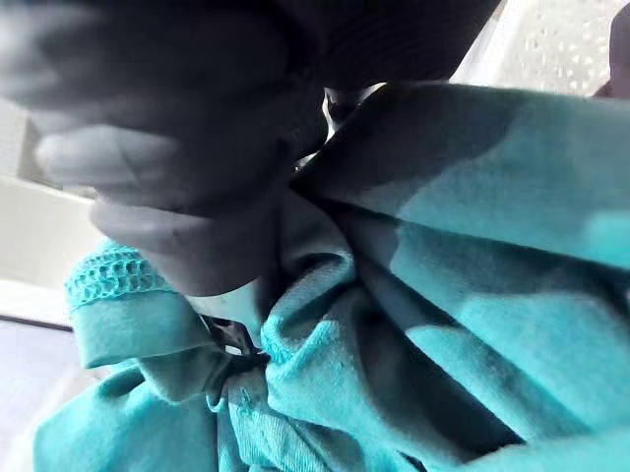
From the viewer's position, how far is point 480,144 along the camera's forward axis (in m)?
0.063

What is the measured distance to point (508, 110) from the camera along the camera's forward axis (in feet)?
0.198

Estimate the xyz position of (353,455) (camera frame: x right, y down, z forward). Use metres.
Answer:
(0.013, 0.059, 0.083)

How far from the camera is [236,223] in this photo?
0.064m

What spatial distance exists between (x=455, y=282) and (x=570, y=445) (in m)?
0.040

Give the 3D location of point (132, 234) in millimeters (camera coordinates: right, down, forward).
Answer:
(-37, -2, 63)

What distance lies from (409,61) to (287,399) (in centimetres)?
8.6

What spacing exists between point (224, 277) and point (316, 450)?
58 mm

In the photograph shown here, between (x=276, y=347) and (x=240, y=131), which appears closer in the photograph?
(x=240, y=131)

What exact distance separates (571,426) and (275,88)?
0.291 feet

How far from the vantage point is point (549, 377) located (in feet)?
0.201

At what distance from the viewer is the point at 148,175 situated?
0.052 m

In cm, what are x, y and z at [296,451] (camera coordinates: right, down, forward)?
(-0.3, 6.0, 8.7)

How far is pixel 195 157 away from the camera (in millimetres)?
49

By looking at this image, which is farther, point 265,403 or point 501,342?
point 265,403

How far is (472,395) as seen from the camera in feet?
0.225

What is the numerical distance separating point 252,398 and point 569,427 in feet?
0.256

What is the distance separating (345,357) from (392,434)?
2.2 centimetres

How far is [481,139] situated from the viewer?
2.48 inches

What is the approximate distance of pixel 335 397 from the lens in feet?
0.227

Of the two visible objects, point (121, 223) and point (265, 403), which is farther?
point (265, 403)
